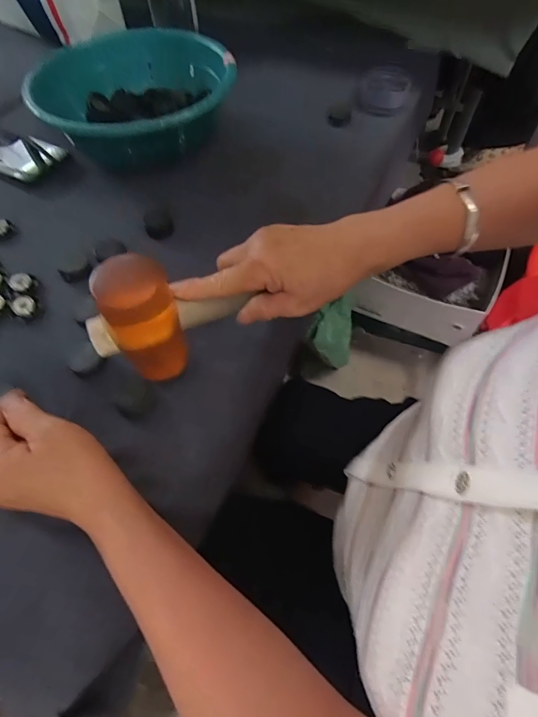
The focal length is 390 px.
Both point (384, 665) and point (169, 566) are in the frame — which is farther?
point (169, 566)

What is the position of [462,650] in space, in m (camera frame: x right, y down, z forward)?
(0.083, 0.125, 0.170)

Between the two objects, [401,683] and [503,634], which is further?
[401,683]

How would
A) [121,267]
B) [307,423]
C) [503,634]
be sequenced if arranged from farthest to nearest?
[307,423], [121,267], [503,634]

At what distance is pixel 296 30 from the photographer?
823mm

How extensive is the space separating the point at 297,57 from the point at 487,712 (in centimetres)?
111.0

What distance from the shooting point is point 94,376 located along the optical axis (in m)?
0.372

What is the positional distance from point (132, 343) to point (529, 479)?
0.257m

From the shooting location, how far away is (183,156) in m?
0.519

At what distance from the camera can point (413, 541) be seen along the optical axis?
0.750ft

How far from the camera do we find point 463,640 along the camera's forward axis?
171 mm

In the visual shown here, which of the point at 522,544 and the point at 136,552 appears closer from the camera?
the point at 522,544

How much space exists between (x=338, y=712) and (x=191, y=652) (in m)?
0.095

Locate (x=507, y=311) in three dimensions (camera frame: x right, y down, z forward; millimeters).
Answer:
(481, -94, 796)

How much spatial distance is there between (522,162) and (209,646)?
0.399 metres

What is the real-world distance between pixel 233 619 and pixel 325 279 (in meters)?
0.238

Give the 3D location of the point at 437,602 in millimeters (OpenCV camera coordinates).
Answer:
(82, 118, 192)

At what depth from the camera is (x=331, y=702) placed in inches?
9.44

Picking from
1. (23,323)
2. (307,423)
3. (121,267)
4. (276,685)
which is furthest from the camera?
(307,423)

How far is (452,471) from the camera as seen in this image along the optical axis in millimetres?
226

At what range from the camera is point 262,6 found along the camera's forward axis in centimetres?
79.2

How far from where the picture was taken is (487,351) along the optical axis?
25.4 centimetres

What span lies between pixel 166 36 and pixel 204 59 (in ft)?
0.257
